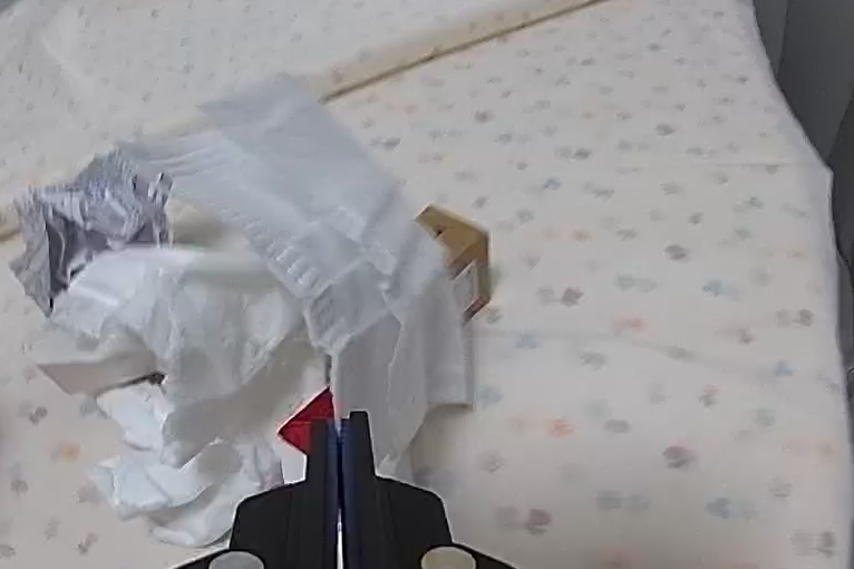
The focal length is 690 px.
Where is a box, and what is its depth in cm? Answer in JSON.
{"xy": [468, 243], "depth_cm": 21.7}
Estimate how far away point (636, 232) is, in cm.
24.8
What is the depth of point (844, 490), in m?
0.157
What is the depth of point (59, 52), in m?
0.490
